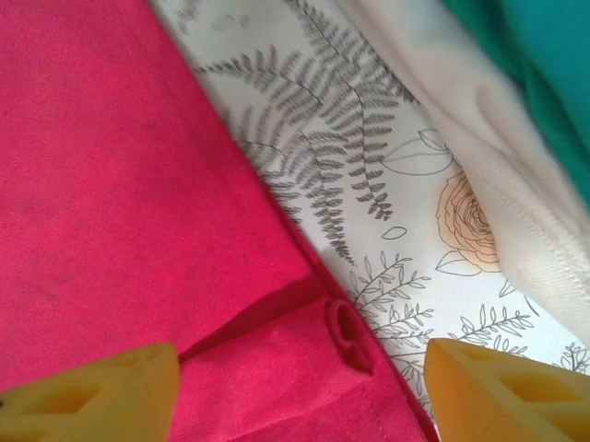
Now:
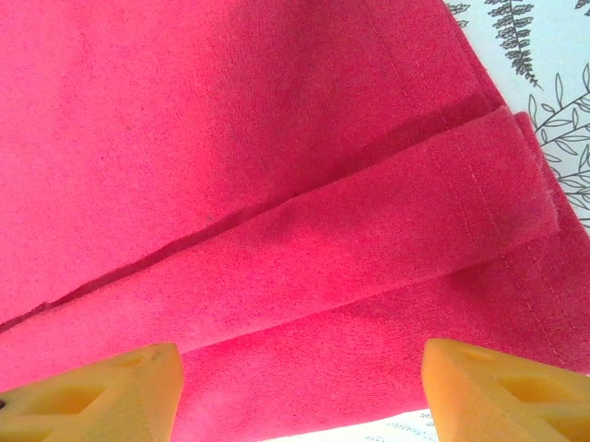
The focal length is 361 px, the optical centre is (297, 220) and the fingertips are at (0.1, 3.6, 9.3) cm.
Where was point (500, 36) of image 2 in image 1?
[324, 230]
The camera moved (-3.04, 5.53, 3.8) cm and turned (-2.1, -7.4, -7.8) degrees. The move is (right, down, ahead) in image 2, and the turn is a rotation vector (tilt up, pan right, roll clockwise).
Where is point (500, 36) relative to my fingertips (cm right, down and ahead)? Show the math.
Same point in image 1: (324, 230)
Lens distortion: small
Corrected for the turn = (324, 230) rotated by (2.1, 7.4, 7.8) degrees = (371, 224)
Parallax in y = 224 − 36 = 188 px
Pixels from centre = 224 − 220 = 4 px
Depth = (focal length × move down − pixels from centre × move ahead) / parallax = (361 × 5.53 − 4 × 3.8) / 188 = (1996.33 − 15.2) / 188 = 1981.13 / 188 = 10.5 cm
Right of the camera = (x − centre x) × depth / focal length = (500 − 297) × 10.5 / 361 = 5.9 cm
Down from the camera = (y − centre y) × depth / focal length = (36 − 220) × 10.5 / 361 = -5.4 cm
From the fingertips = (right, down, depth) − fingertips = (5.9, -5.4, 10.5) − (0.1, 3.6, 9.3) = (5.8, -9.0, 1.2) cm
Is that point where the fingertips would close? no
